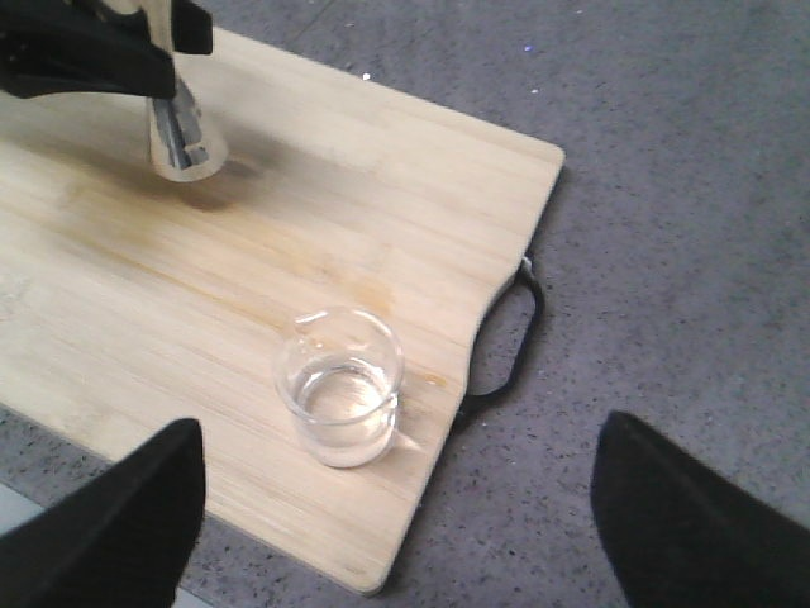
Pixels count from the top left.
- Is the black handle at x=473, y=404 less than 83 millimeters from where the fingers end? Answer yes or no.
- no
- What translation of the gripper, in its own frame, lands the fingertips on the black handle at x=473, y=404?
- 32 millimeters to the right; 82 millimeters down; 156 millimeters forward
